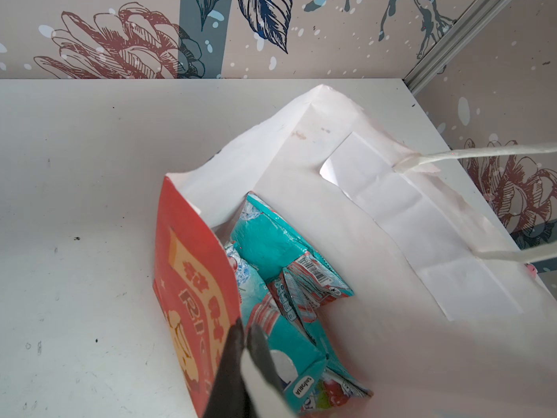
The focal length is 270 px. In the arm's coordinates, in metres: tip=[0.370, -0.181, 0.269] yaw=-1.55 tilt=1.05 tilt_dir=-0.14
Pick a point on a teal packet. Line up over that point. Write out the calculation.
Teal packet: at (290, 354)
Going straight down, the gripper lands at: (214, 346)
Offset right in the picture ≈ 0.080 m
Offset up in the picture ≈ -0.002 m
Picture right, in the arm's axes = (cos(yaw), sin(yaw)) = (cos(-1.55), sin(-1.55)) = (0.021, -1.000)
Picture up, in the arm's axes = (-sin(yaw), cos(yaw)) = (1.000, 0.021)
Move = offset right · picture right + offset up · picture up = 0.080 · (0.021, -1.000) + (-0.002) · (1.000, 0.021) = (0.000, -0.080) m
Goal = tip + move = (0.370, -0.181) + (0.000, -0.080) = (0.370, -0.261) m
Distance to move = √(0.000² + (-0.080)²) = 0.080 m
Lined up already (within 0.02 m)? 0.080 ≥ 0.02, so no
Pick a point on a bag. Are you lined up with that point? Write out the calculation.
Bag: at (454, 320)
Going straight down, the gripper lands at: (214, 346)
Offset right in the picture ≈ 0.174 m
Offset up in the picture ≈ 0.016 m
Picture right, in the arm's axes = (cos(yaw), sin(yaw)) = (cos(-1.55), sin(-1.55)) = (0.021, -1.000)
Picture up, in the arm's axes = (-sin(yaw), cos(yaw)) = (1.000, 0.021)
Move = offset right · picture right + offset up · picture up = 0.174 · (0.021, -1.000) + 0.016 · (1.000, 0.021) = (0.020, -0.174) m
Goal = tip + move = (0.370, -0.181) + (0.020, -0.174) = (0.390, -0.355) m
Distance to move = √(0.020² + (-0.174)²) = 0.175 m
Lined up (within 0.02 m)? 0.175 ≥ 0.02, so no
